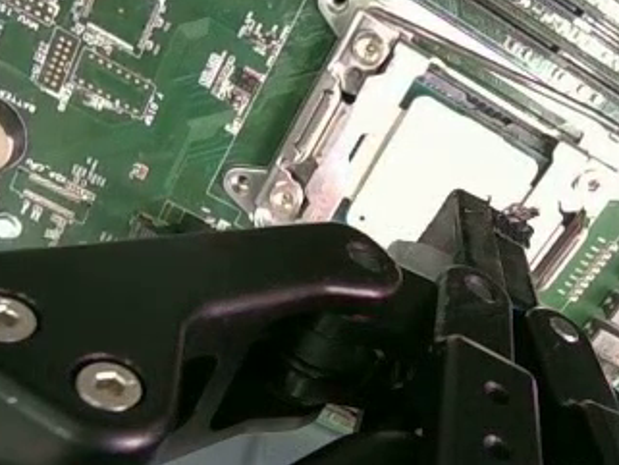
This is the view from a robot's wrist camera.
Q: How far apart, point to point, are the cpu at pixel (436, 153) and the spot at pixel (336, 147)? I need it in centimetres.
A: 2.6 cm.
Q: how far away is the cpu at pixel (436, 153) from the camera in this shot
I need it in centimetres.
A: 19.9 cm.
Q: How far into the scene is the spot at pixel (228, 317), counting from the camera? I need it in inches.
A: 3.6 in.
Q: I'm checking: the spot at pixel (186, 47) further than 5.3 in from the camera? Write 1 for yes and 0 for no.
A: 1
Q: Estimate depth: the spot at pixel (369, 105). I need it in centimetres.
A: 19.7 cm.
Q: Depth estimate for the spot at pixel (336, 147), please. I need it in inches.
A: 8.0 in.
